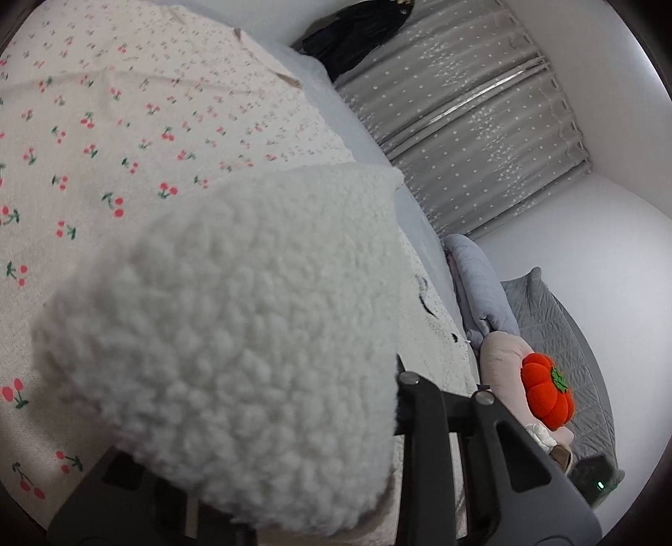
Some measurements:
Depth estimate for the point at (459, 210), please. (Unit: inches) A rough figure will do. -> It's about 80 in away.
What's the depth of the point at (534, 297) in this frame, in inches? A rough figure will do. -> The point at (534, 297) sits about 53 in away.
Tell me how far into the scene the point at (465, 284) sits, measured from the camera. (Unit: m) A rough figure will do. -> It's roughly 1.16 m from the lens.
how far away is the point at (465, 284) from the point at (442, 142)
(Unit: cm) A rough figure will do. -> 131 cm or so.
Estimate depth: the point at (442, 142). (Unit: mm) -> Around 1789 mm.
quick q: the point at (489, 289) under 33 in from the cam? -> No
